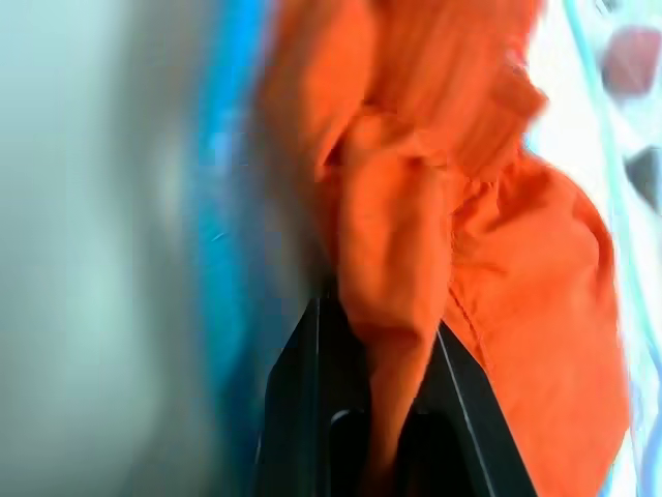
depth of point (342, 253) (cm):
6.7
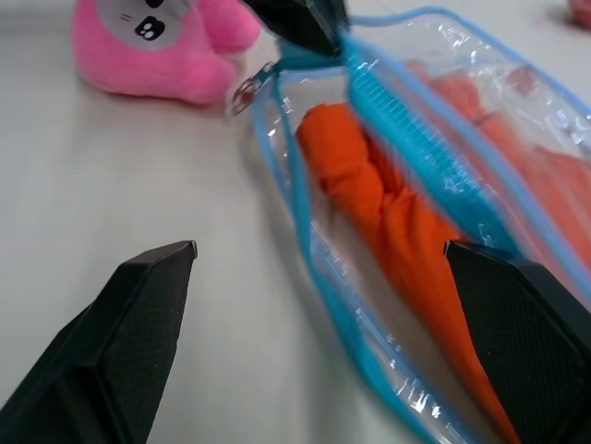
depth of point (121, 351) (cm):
6.0
